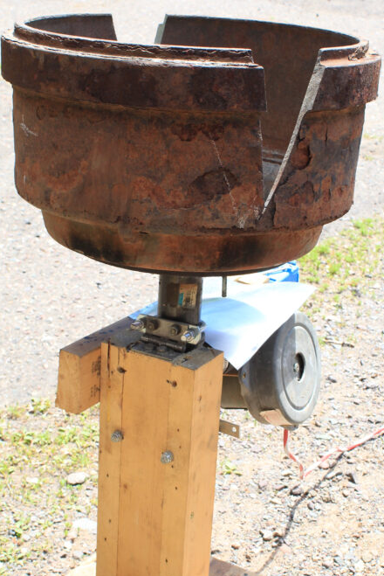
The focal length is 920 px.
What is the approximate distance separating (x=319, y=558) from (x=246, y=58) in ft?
5.89

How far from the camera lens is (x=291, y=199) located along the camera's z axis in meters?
1.80

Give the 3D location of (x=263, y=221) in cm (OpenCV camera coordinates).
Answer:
(14, -13, 178)

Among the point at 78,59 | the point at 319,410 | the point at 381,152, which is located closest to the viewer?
the point at 78,59

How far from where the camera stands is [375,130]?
6974mm

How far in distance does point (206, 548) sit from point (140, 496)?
0.21 meters

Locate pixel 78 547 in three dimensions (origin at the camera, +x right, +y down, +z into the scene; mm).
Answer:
(-357, 818, 2861)

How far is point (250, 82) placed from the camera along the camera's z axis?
165cm

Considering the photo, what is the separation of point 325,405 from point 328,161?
2012mm

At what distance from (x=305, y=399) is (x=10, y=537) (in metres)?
1.11

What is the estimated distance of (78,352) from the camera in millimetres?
2040

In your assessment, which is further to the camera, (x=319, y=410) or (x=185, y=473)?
(x=319, y=410)

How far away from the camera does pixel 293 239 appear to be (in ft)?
6.29

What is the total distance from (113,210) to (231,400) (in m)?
0.78

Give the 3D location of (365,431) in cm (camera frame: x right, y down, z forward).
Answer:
(68, 56, 355)

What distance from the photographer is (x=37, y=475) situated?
313cm

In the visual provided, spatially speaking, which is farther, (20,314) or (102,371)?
(20,314)

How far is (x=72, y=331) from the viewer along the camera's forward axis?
411 centimetres

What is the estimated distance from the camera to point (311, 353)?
2458mm

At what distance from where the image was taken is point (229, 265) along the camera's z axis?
1.85m

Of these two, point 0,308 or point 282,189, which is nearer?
point 282,189

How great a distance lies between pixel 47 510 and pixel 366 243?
2.81m

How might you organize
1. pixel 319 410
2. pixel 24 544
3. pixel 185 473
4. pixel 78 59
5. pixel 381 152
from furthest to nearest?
pixel 381 152
pixel 319 410
pixel 24 544
pixel 185 473
pixel 78 59
